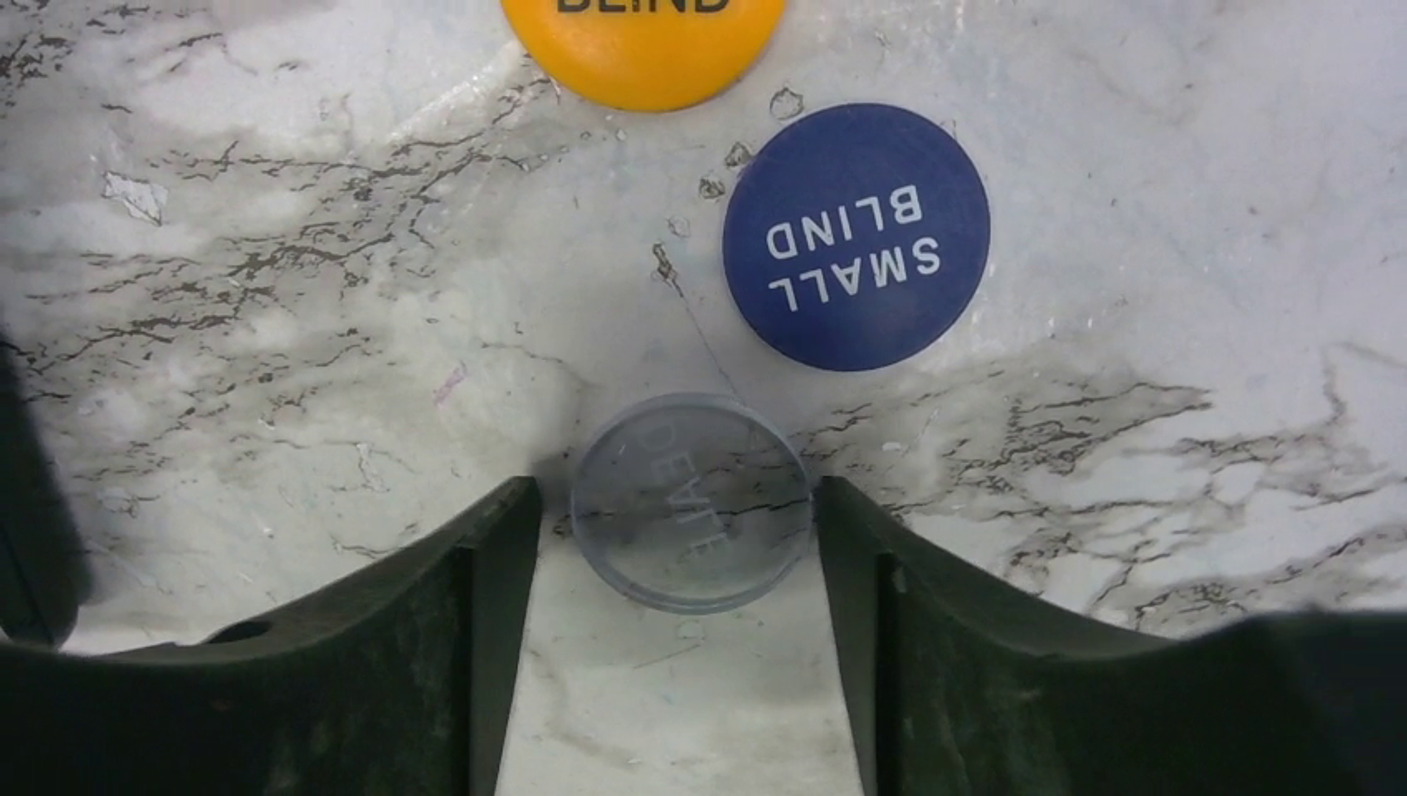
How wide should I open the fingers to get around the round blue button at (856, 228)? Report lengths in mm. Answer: It measures about 48 mm.
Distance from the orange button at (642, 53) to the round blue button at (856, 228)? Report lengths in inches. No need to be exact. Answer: About 2 in.
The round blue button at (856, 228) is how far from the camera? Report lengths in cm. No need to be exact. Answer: Estimated at 13 cm.
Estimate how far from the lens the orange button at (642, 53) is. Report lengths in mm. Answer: The orange button at (642, 53) sits about 119 mm away.
